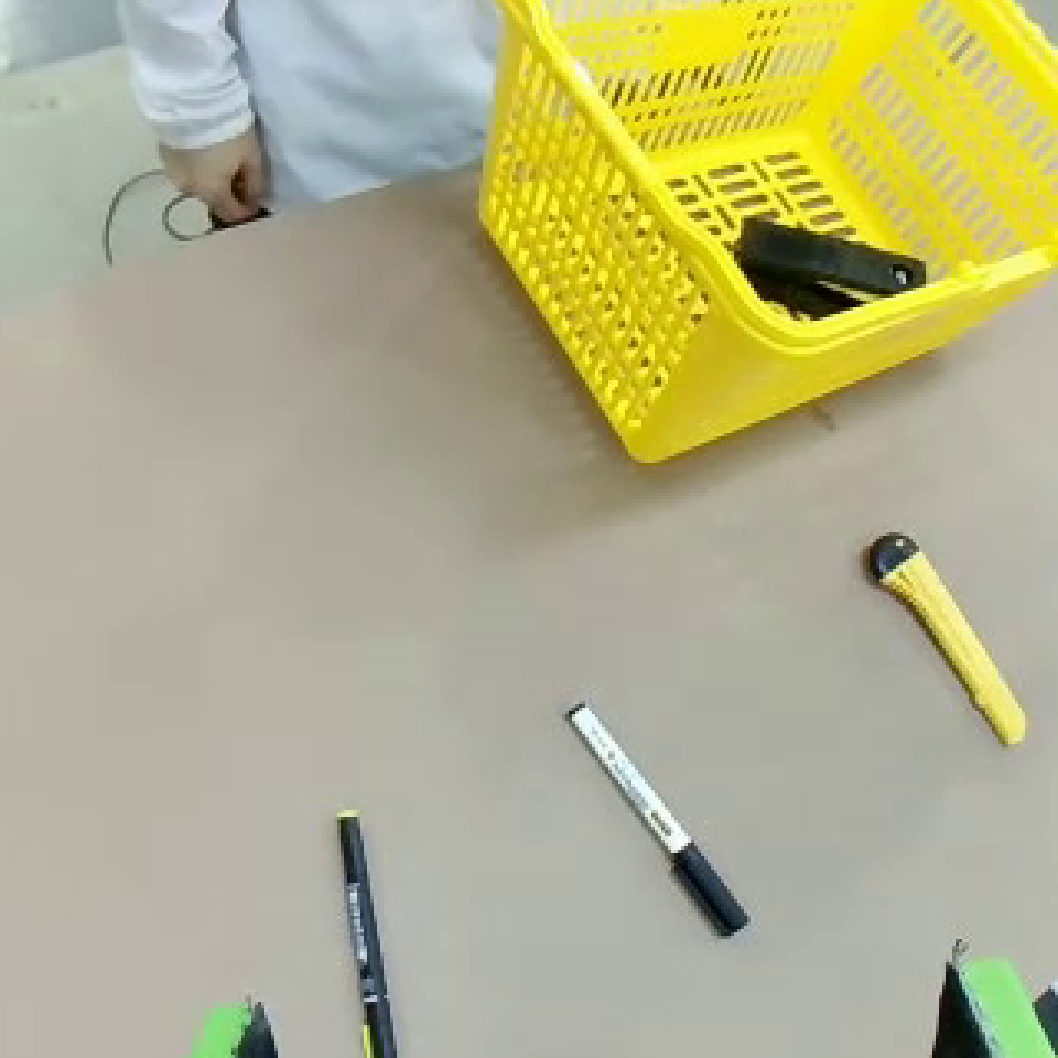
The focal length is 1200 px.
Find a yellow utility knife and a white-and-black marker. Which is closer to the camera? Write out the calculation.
Yellow utility knife: at (900, 567), depth ≈ 66.9 cm
White-and-black marker: at (689, 861), depth ≈ 57.6 cm
Comparison: 57.6 < 66.9
Closer: white-and-black marker
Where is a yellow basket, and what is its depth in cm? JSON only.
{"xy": [821, 71], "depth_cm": 73.2}
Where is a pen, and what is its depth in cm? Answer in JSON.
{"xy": [378, 1036], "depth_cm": 51.1}
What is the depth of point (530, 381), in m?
0.653
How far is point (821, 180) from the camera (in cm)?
77.5
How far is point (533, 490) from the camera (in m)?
0.631
